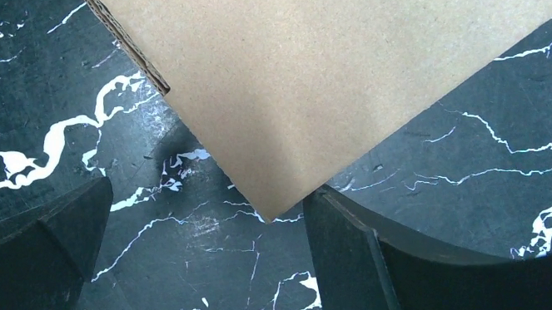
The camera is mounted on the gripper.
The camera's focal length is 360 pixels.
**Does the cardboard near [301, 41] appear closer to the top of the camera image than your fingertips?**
yes

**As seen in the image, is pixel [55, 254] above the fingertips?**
no

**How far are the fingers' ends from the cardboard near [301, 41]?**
68 mm

